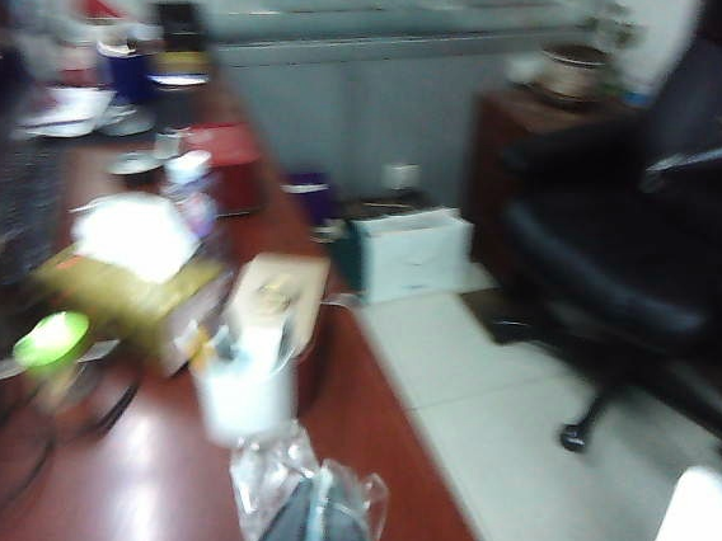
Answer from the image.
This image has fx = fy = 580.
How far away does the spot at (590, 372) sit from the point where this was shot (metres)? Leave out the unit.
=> 1.693
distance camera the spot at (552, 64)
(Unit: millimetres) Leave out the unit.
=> 1757
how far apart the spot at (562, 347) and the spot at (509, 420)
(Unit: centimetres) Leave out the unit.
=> 34.2
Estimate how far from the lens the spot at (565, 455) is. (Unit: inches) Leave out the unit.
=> 57.4
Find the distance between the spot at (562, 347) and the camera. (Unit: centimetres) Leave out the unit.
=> 174.7
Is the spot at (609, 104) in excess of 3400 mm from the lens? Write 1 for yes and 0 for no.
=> 0
